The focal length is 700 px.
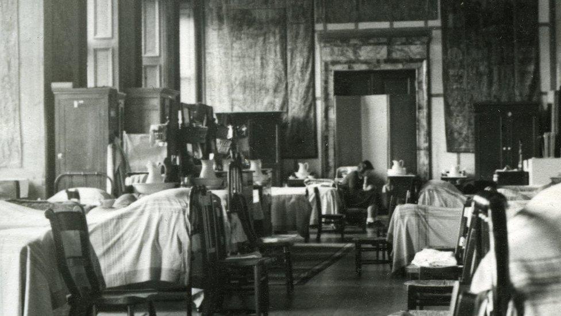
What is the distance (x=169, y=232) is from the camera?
16.3 ft

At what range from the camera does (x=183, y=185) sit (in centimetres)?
688

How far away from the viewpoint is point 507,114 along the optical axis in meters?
14.8

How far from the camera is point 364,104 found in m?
15.8

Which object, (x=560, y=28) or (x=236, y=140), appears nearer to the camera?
(x=236, y=140)

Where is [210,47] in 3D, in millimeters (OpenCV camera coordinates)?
(-1623, -2545, 16109)

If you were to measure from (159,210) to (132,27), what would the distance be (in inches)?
257

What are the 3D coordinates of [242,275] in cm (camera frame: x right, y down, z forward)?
(-33, 101, 600)

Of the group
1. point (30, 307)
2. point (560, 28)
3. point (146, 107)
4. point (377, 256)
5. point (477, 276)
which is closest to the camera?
point (477, 276)

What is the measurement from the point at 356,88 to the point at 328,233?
15.1 feet

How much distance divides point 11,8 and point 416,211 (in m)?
5.31

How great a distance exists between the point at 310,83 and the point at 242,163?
25.5 ft

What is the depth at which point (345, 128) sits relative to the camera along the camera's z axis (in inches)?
625

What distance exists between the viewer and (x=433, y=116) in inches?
610

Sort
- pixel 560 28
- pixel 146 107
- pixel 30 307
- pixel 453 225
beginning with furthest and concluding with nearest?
pixel 560 28 > pixel 146 107 > pixel 453 225 > pixel 30 307

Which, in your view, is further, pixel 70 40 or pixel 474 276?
pixel 70 40

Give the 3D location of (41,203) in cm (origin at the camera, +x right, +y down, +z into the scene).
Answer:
(-185, 35, 540)

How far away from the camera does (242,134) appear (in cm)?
1006

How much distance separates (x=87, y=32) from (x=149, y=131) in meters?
1.63

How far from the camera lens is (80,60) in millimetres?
9133

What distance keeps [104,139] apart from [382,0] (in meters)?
8.90

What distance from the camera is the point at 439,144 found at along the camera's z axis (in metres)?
15.5

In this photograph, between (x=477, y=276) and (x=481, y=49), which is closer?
(x=477, y=276)
